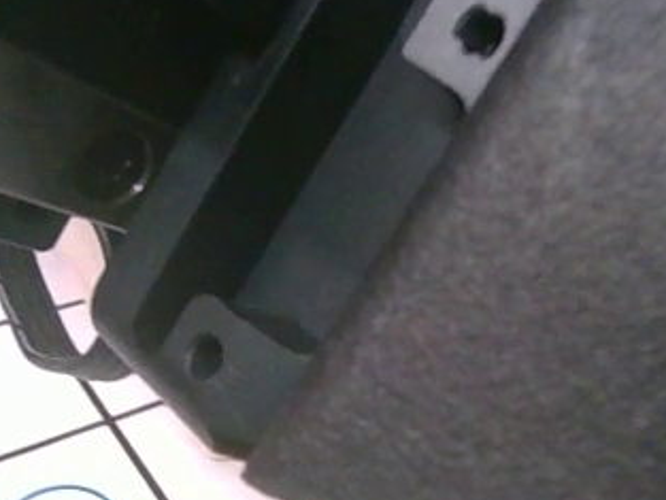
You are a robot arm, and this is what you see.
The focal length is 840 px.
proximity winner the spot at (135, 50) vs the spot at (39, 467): The spot at (135, 50).
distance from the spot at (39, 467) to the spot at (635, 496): 37.5 centimetres.
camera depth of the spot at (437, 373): 3.8 centimetres.
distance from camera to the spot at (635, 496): 3.3 centimetres.
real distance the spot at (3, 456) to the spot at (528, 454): 38.1 centimetres.
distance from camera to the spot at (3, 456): 37.6 centimetres.
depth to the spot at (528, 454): 3.5 centimetres.
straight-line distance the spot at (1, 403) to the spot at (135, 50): 38.5 centimetres.
